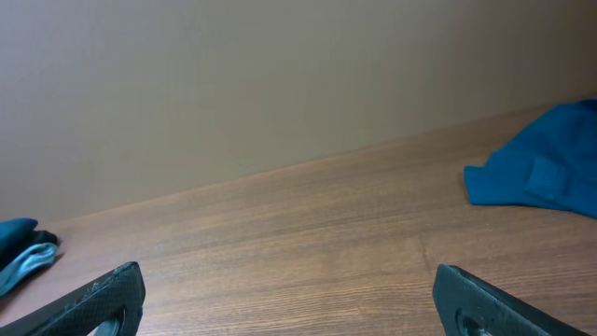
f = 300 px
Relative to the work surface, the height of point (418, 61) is 142 mm.
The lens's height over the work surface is 258 mm.
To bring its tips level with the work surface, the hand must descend 189 mm.
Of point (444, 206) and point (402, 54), point (444, 206) is lower.
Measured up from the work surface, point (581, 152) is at 19 mm.
